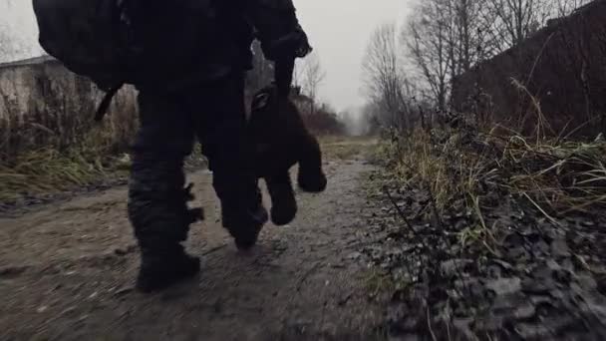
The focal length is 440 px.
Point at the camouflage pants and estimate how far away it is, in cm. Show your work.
Location: (174, 147)
Endpoints: (160, 250), (218, 81)
Apparent size = √((218 - 160)² + (250 - 81)²) = 179 px
Real size ≈ 70.0 cm
Depth = focal length · real size / apparent size = 440 · 70.0 / 179 = 172.1 cm
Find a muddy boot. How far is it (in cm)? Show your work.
Location: (165, 269)
Endpoints: (137, 278), (198, 258)
Apparent size = √((198 - 137)² + (278 - 258)²) = 64 px
Real size ≈ 23.6 cm
Depth = focal length · real size / apparent size = 440 · 23.6 / 64 = 162.2 cm
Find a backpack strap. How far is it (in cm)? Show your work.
Location: (106, 103)
Endpoints: (96, 121), (123, 83)
Apparent size = √((123 - 96)² + (121 - 83)²) = 47 px
Real size ≈ 19.1 cm
Depth = focal length · real size / apparent size = 440 · 19.1 / 47 = 178.8 cm
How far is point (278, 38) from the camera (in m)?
1.758
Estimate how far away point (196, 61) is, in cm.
171.6
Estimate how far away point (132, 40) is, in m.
1.561
